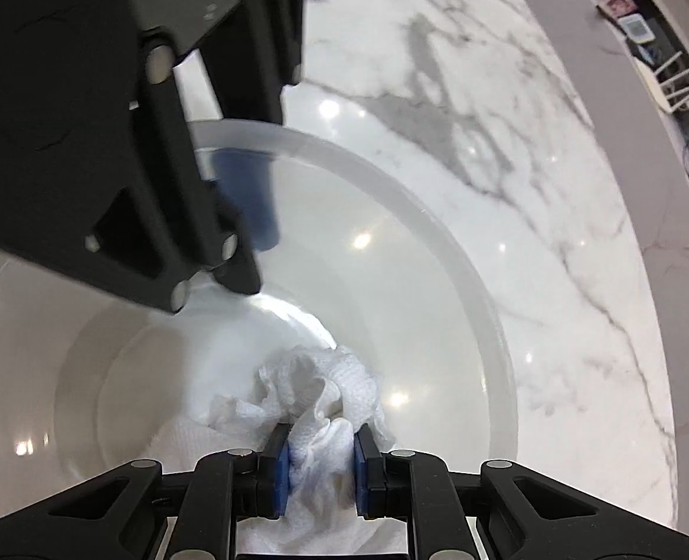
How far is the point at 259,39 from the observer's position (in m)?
0.100

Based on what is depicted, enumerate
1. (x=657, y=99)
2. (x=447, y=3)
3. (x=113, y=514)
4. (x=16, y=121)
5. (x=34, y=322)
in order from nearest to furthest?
(x=16, y=121)
(x=113, y=514)
(x=34, y=322)
(x=447, y=3)
(x=657, y=99)

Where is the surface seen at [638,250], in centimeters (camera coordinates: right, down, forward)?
(30.4, -3.9, 38.5)

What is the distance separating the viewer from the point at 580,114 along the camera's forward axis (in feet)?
1.313

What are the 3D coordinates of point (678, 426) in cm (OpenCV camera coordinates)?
(101.3, 39.9, 99.5)

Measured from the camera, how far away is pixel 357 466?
110mm

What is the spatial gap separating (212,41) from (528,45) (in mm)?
417

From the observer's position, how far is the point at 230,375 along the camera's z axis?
6.52 inches

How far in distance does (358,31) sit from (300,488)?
10.67 inches

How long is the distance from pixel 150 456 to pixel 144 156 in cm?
11.1

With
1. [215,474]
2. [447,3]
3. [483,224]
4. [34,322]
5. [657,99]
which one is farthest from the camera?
[657,99]

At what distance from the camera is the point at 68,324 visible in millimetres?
141

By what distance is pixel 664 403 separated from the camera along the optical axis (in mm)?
346

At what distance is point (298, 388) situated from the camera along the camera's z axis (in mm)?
138

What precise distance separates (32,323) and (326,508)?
0.406 feet

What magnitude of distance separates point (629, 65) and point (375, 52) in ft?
4.194

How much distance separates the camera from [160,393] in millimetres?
151

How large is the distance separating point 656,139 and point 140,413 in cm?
141.2

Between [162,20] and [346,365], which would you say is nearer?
[162,20]

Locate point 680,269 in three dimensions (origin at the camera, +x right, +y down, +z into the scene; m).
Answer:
(0.966, -0.061, 1.004)

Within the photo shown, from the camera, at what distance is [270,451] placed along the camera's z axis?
0.108m

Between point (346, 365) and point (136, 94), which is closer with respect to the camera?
point (136, 94)
